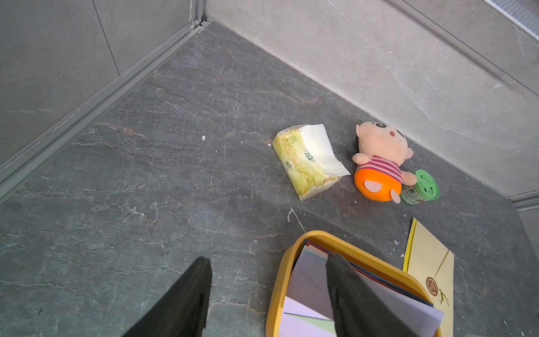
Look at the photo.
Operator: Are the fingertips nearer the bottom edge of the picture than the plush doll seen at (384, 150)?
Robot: Yes.
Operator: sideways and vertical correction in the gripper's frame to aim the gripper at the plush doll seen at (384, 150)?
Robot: 24.3 cm to the right, 7.2 cm down.
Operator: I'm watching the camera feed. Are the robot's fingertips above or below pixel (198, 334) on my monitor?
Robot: Above.
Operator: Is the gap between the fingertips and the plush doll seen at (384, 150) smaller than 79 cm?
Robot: Yes.
